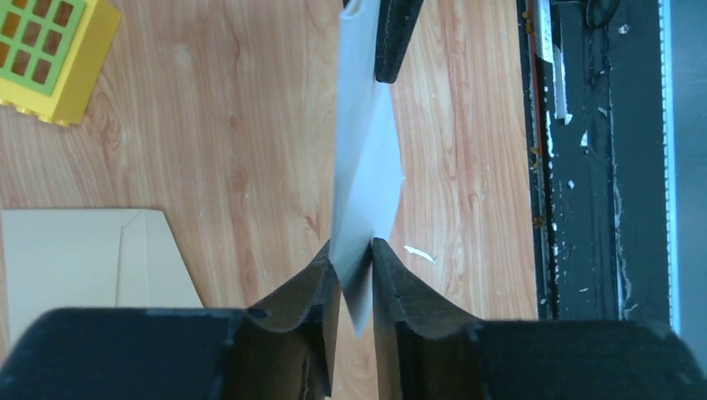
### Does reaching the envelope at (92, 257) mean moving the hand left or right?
It's left for the envelope at (92, 257).

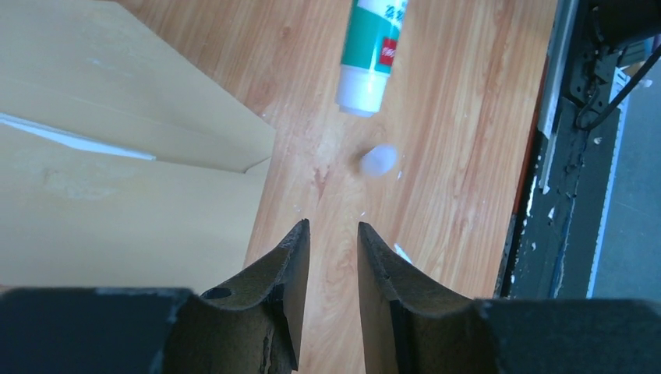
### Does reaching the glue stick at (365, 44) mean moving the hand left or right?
It's right for the glue stick at (365, 44).

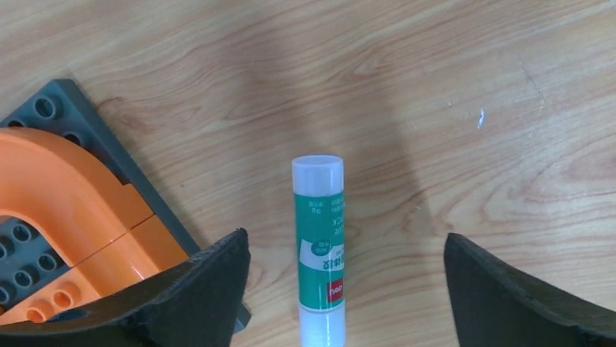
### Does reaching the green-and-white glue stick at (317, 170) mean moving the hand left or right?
It's left for the green-and-white glue stick at (317, 170).

